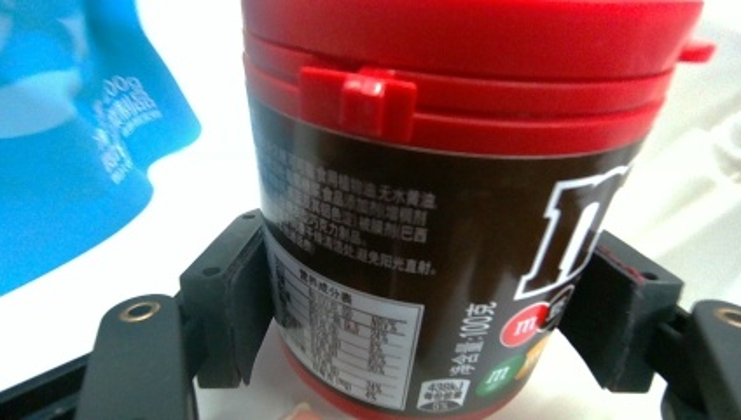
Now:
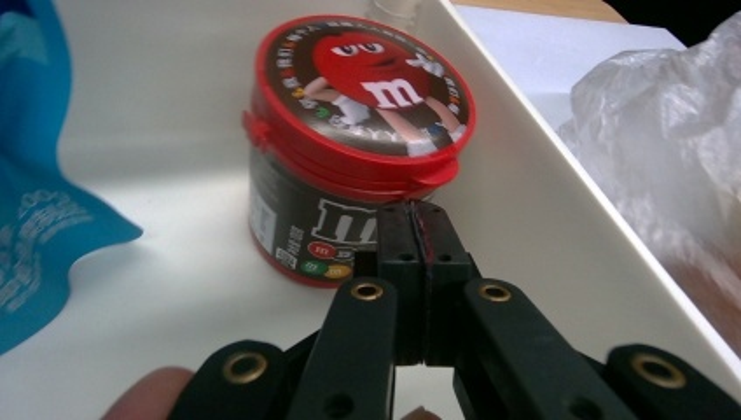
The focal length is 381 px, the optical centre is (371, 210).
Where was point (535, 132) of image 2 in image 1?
out of view
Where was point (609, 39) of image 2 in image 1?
out of view
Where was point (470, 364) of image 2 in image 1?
on the gripper
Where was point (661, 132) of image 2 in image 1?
out of view
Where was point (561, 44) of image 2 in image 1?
out of view
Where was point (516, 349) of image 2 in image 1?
on the gripper
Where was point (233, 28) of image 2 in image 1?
out of view
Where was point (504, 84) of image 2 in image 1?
out of view
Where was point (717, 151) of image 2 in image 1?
out of view
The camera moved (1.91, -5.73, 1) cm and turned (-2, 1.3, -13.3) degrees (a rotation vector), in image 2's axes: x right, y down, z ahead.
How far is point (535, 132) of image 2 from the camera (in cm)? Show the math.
Match in image 1: out of view, so can't triangulate
Depth ~ 11.2 cm
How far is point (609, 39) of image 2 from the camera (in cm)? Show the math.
Match in image 1: out of view, so can't triangulate
Depth ~ 39.0 cm
